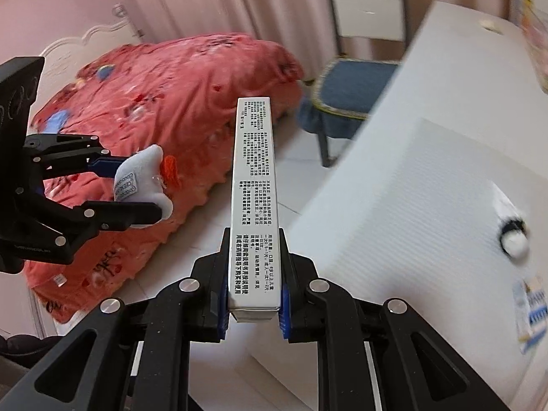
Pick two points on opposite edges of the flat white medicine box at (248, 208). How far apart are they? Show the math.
Physical span: about 1.8 cm
Edge pixels: (231, 209), (277, 208)
Span in pixels = sqrt((277 - 231)^2 + (209 - 208)^2) = 46 px
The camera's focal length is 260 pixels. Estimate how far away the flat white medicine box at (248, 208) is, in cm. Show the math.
Depth = focal length * physical span / span in pixels = 260 * 1.8 / 46 = 10.2 cm
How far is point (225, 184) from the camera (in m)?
1.380
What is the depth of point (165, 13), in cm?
214.6
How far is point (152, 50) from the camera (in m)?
1.983
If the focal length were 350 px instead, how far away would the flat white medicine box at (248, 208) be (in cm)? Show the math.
Depth = focal length * physical span / span in pixels = 350 * 1.8 / 46 = 13.7 cm
